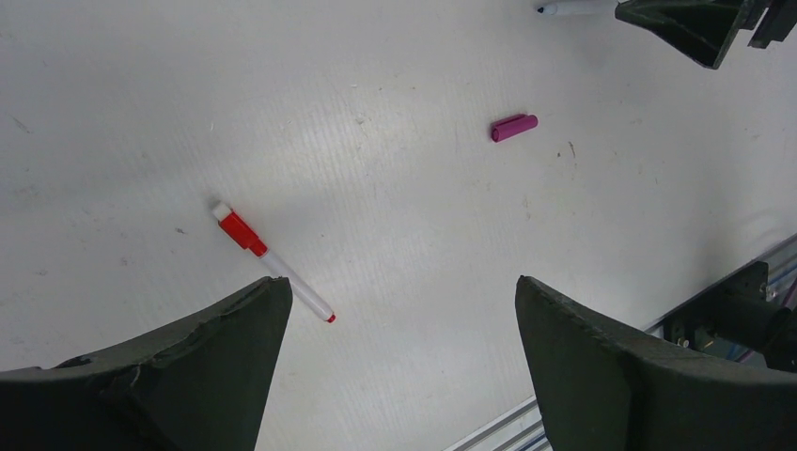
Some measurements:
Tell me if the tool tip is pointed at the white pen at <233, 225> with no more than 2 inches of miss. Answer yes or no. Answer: no
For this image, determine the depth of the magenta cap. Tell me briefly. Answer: Looks like 12.8 inches.
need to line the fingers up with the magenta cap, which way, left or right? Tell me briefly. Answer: For the magenta cap, it's right.
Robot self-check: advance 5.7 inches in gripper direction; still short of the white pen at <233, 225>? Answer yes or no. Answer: no
